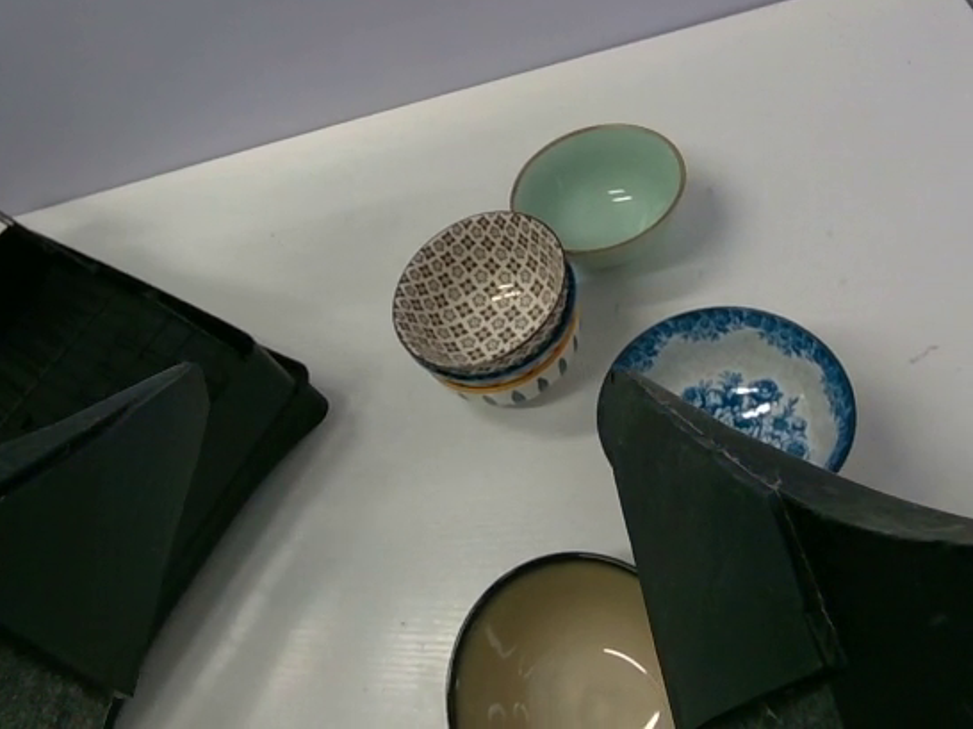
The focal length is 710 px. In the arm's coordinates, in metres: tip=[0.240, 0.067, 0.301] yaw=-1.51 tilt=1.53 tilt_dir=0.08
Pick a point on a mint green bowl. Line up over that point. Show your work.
Mint green bowl: pixel (603, 186)
Where the gripper would land: (635, 651)
Gap right in the image: about 0.032 m, ignoring height (the point only appears left of the landing spot because of the viewpoint)
Gap up in the image: about 0.306 m
Image right, in the arm's axes = (cos(yaw), sin(yaw)) = (cos(-1.51), sin(-1.51)) = (0.061, -0.998)
Image up, in the arm's axes = (-sin(yaw), cos(yaw)) = (0.998, 0.061)
Move = gap right * image right + gap up * image up = 0.032 * (0.061, -0.998) + 0.306 * (0.998, 0.061) = (0.307, -0.013) m
Goal = tip + move = (0.240, 0.067) + (0.307, -0.013) = (0.547, 0.054) m
Distance to move = sqrt(0.307^2 + (-0.013)^2) = 0.307 m
Lined up before the move (within 0.02 m)? 0.307 >= 0.02, so no
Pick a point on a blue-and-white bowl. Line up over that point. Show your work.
Blue-and-white bowl: pixel (745, 364)
Where the gripper would land: (635, 651)
Gap right in the image: about 0.088 m
Gap up in the image: about 0.130 m
Image right, in the arm's axes = (cos(yaw), sin(yaw)) = (cos(-1.51), sin(-1.51)) = (0.061, -0.998)
Image up, in the arm's axes = (-sin(yaw), cos(yaw)) = (0.998, 0.061)
Move = gap right * image right + gap up * image up = 0.088 * (0.061, -0.998) + 0.130 * (0.998, 0.061) = (0.135, -0.080) m
Goal = tip + move = (0.240, 0.067) + (0.135, -0.080) = (0.375, -0.013) m
Distance to move = sqrt(0.135^2 + (-0.080)^2) = 0.157 m
Lined up before the move (within 0.02 m)? 0.157 >= 0.02, so no
